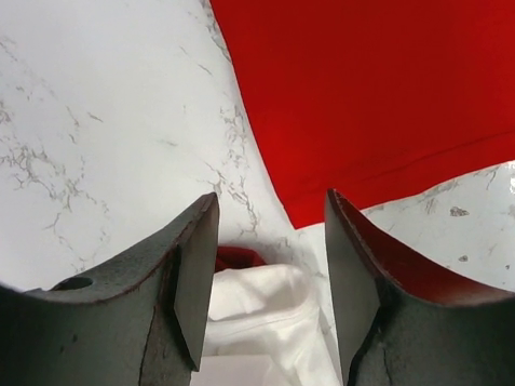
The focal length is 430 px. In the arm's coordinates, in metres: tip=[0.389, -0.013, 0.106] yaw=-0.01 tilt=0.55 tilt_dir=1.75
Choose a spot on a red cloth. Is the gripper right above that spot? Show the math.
Red cloth: pixel (420, 34)
Where the gripper would land: (290, 127)
Error right in the picture: about 0.065 m
Error up in the picture: about 0.050 m
Picture right, in the arm's axes = (cos(yaw), sin(yaw)) = (cos(-0.01), sin(-0.01)) = (1.000, -0.010)
Picture up, in the arm's axes = (-sin(yaw), cos(yaw)) = (0.010, 1.000)
Move = error right * picture right + error up * picture up = 0.065 * (1.000, -0.010) + 0.050 * (0.010, 1.000) = (0.066, 0.049) m
New position = tip + move = (0.389, -0.013) + (0.066, 0.049) = (0.455, 0.036) m
Distance to move = sqrt(0.066^2 + 0.049^2) = 0.082 m
Lined up (within 0.02 m)? 0.082 >= 0.02, so no
